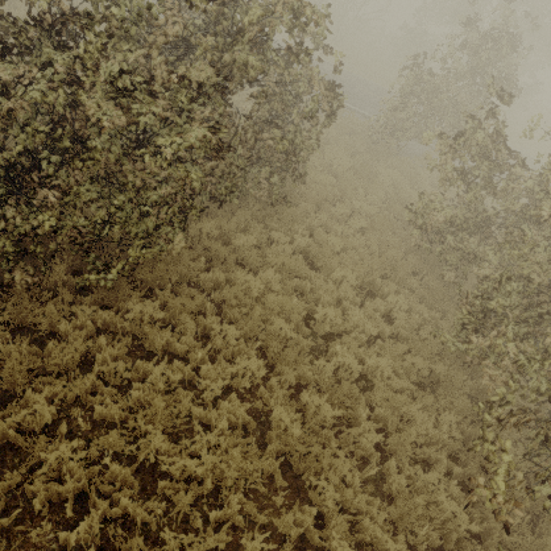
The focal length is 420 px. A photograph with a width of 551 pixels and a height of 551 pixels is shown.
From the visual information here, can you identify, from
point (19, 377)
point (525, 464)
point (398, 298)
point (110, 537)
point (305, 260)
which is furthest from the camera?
point (305, 260)

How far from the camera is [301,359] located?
291 inches

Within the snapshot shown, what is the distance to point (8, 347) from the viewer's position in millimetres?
5862

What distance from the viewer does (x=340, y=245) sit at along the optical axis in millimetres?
10133

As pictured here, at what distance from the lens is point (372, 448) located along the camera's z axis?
6.29 metres

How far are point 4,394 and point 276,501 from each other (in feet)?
12.6

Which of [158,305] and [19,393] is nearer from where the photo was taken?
[19,393]

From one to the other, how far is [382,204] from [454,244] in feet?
13.2

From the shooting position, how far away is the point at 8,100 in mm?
5151

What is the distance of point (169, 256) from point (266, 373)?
2956mm

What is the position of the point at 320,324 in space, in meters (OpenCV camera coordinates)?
(0.93, 1.02, 8.47)

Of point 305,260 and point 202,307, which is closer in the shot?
point 202,307

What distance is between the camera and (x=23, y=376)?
5.46 m

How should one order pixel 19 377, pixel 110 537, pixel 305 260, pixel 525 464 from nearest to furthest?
1. pixel 110 537
2. pixel 19 377
3. pixel 525 464
4. pixel 305 260

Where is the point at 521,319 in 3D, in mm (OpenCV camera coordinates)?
(4352, 792, 7302)

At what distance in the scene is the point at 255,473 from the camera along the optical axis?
17.1 feet

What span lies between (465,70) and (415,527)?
14.9 meters

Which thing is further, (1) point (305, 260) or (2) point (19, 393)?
(1) point (305, 260)

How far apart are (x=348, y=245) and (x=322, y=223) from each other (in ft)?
4.04

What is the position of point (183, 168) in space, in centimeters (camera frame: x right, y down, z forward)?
(-104, -122, 493)

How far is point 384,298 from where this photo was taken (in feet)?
32.1

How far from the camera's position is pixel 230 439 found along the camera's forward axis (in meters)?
5.58

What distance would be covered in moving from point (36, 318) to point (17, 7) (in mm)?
15741
